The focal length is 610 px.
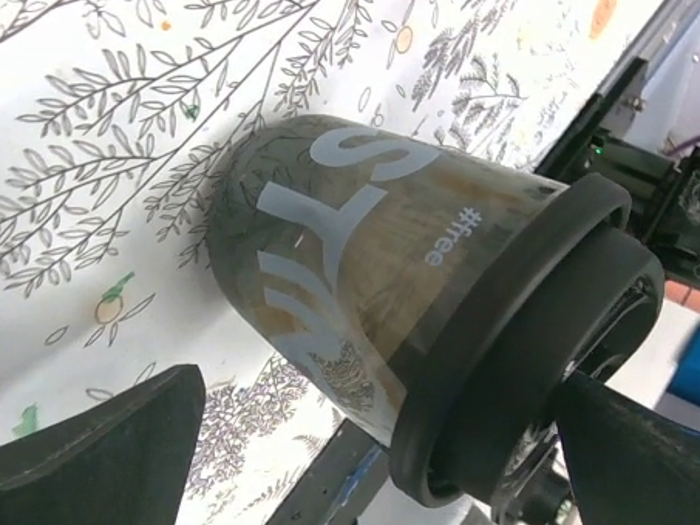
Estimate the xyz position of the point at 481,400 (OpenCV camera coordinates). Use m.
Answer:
(0.024, 0.025, 0.109)

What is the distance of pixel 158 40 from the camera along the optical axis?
0.141 metres

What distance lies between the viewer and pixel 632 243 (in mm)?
121

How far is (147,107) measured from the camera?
0.481ft

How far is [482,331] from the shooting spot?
0.107 metres

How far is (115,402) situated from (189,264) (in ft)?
0.227

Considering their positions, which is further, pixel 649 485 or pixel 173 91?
pixel 173 91

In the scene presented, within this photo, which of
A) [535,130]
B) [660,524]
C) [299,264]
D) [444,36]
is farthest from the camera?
[535,130]

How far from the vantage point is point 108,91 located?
0.450 feet

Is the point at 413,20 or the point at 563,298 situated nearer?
the point at 563,298

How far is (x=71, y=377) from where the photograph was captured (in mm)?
162

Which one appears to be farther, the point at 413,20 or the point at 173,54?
the point at 413,20

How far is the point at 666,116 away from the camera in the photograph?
2.145 feet

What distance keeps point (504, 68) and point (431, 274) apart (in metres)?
0.201

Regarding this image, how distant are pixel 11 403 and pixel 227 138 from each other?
0.087m

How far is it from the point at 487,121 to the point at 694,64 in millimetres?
490

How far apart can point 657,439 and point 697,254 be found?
0.332m

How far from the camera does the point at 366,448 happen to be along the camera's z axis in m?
0.371

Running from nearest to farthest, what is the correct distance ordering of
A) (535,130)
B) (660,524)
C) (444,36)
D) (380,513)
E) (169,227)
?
(660,524), (169,227), (444,36), (535,130), (380,513)

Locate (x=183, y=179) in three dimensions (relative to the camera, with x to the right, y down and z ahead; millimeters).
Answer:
(-44, -22, 164)

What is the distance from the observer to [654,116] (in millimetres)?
601

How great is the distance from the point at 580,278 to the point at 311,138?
83 millimetres

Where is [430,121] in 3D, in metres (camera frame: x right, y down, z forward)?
(0.033, -0.058, 0.254)
